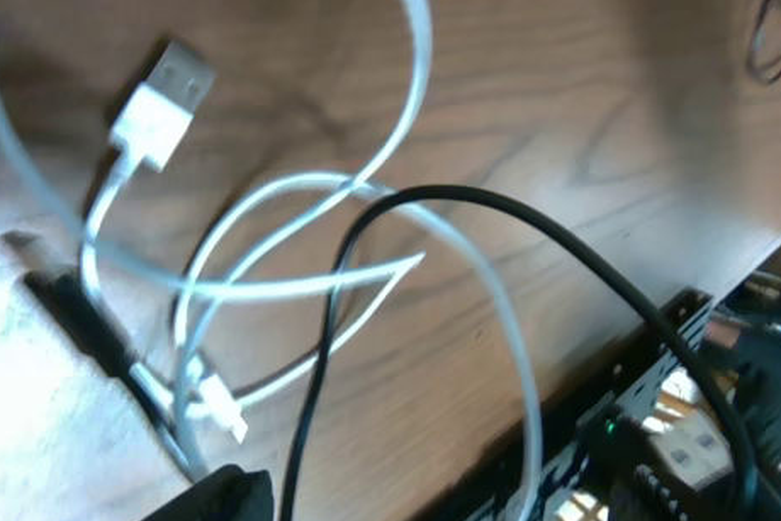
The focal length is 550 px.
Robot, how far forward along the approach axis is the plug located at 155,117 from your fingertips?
About 7 centimeters

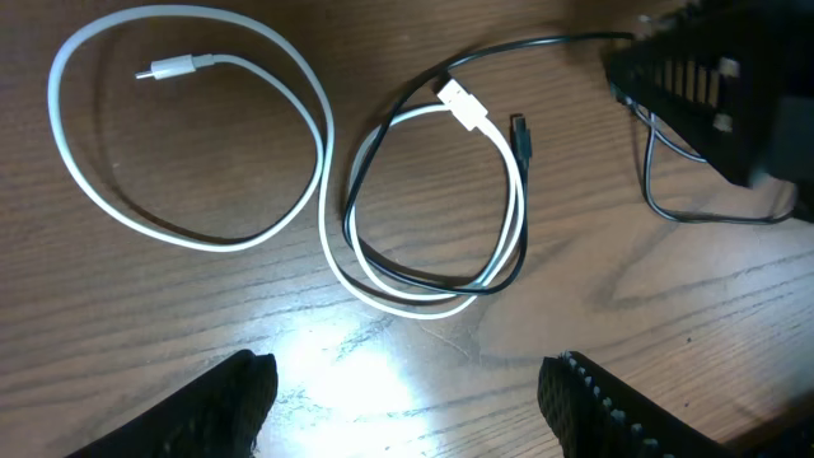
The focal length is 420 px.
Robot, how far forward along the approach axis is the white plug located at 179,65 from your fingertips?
About 12 centimeters

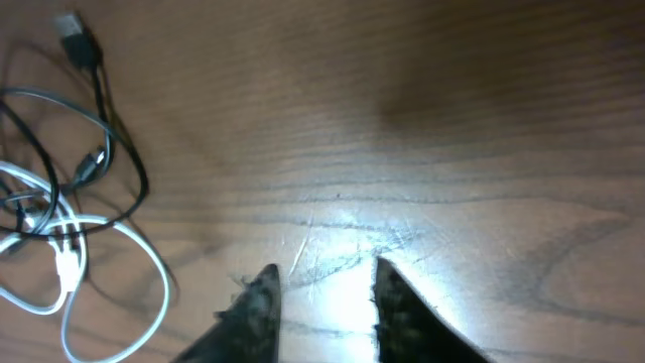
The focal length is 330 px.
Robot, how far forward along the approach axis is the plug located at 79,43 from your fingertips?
About 13 centimeters

